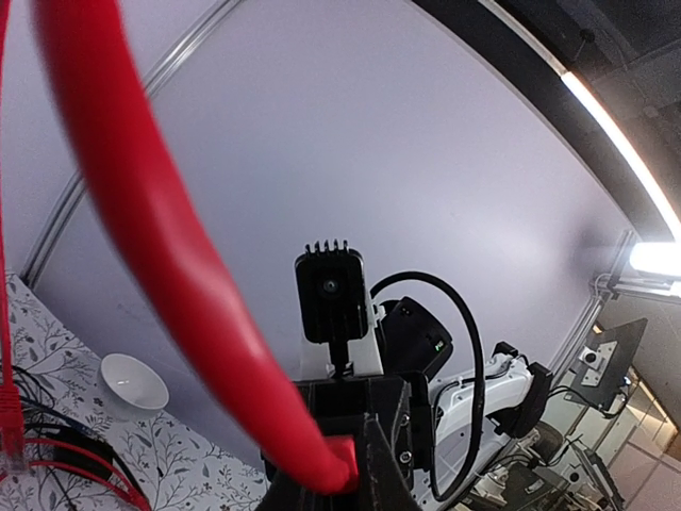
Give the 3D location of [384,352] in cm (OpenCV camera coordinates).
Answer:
(3.7, 7.9, 27.1)

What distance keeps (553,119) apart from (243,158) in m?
2.38

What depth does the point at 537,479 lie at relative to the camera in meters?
1.38

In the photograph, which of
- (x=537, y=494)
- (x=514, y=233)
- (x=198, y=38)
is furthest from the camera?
(x=537, y=494)

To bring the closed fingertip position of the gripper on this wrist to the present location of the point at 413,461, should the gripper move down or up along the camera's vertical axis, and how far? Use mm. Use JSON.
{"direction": "down", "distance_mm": 71}

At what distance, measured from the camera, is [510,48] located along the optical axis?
1934mm

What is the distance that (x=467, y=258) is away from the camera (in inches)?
26.71

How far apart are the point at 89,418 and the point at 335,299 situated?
45.2 cm

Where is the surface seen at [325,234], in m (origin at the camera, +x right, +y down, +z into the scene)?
(-0.022, -0.028, 0.643)

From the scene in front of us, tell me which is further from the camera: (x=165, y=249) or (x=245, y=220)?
(x=245, y=220)

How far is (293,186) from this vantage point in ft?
2.08

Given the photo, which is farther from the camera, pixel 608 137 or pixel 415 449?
pixel 608 137

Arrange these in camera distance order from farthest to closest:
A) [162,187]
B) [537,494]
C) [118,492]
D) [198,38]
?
[537,494] > [198,38] > [118,492] > [162,187]

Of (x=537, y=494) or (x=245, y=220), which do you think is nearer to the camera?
(x=245, y=220)

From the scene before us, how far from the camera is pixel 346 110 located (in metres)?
0.64

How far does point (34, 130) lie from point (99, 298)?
1.111ft

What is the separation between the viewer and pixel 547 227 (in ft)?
2.30

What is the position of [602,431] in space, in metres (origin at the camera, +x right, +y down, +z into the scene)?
(2.721, 1.857, 2.705)

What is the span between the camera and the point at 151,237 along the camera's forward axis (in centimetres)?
3.2

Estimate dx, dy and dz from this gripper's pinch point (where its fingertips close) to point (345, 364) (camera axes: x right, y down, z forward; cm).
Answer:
(0.4, 1.7, 11.7)

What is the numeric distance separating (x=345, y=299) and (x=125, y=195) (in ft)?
0.56

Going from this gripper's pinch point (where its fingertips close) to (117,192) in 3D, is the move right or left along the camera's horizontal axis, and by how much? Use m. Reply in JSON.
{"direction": "left", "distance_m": 0.021}

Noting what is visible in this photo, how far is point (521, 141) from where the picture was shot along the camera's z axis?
0.69m

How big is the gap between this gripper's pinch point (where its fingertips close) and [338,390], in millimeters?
95

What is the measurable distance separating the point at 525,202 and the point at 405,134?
0.965 feet

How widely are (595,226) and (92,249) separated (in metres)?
1.10

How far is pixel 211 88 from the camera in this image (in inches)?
24.00
